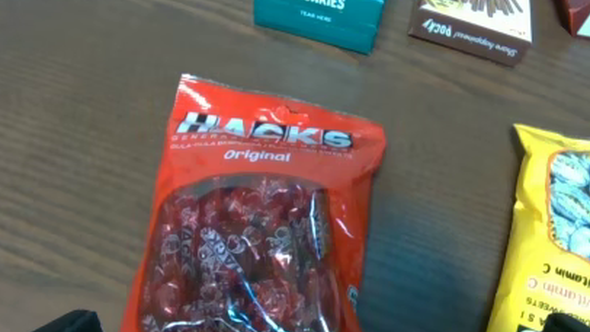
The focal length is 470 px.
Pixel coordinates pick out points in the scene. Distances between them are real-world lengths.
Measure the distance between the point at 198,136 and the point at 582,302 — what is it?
18.5 centimetres

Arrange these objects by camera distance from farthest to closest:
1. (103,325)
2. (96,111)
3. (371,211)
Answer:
1. (96,111)
2. (371,211)
3. (103,325)

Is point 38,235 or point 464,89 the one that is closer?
point 38,235

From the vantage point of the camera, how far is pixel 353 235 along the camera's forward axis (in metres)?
0.20

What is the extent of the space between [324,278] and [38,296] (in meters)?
0.12

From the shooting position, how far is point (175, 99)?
266mm

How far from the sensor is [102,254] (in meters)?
0.21

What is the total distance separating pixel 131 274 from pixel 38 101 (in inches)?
4.55

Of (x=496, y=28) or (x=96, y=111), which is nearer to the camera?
(x=96, y=111)

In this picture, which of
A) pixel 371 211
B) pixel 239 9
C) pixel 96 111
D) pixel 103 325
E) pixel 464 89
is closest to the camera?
pixel 103 325

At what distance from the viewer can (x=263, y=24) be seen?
1.010 feet

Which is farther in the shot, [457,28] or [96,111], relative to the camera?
[457,28]

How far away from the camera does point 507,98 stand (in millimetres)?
296

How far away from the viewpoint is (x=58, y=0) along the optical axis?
0.998ft

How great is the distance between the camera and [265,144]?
0.721 ft

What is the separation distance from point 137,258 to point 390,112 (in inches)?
6.27

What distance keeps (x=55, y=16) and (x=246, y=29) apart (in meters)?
0.12

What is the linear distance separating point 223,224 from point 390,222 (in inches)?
3.47

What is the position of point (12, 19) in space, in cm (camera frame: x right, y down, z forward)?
(-16.9, -8.8, 29.0)

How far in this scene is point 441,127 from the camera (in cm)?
27.4

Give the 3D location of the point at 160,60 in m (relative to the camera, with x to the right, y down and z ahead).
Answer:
(-0.079, -0.062, 0.283)

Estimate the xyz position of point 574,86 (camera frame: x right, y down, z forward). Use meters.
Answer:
(0.189, -0.054, 0.310)

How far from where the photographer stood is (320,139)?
0.24 metres
